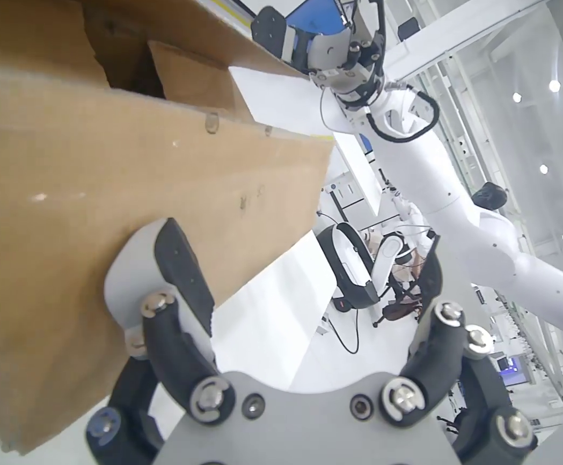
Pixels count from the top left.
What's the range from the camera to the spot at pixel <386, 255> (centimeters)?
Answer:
186.0 cm.
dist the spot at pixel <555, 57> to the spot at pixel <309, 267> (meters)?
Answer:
5.931 m.
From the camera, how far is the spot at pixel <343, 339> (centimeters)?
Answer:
231.7 cm.
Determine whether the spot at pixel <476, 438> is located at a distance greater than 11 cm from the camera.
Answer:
No.
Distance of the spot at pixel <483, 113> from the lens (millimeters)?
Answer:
4911 mm.
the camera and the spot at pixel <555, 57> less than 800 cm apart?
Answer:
Yes.
